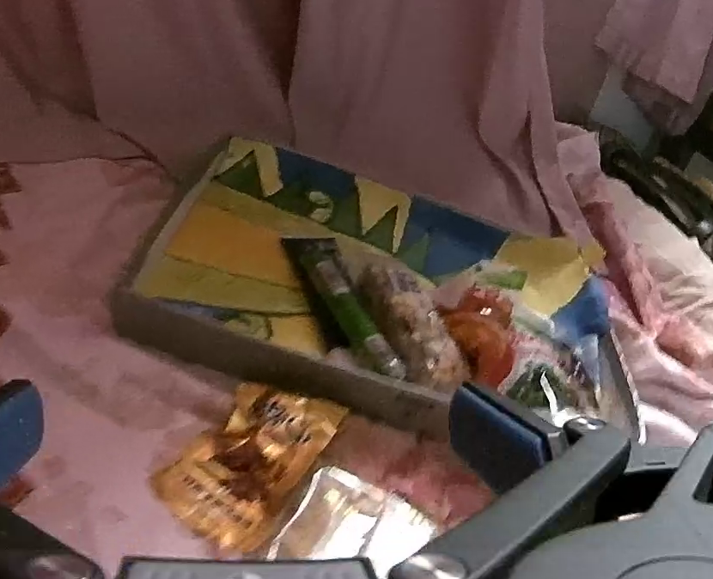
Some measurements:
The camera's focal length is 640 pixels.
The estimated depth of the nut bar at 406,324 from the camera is 16.2 inches.
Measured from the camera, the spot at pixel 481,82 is 25.8 inches away.
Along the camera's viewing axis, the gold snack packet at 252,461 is 12.4 inches out.
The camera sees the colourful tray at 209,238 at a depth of 18.2 inches.
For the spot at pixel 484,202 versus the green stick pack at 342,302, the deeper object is the spot at pixel 484,202.
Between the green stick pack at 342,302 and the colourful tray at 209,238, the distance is 4.7 inches.
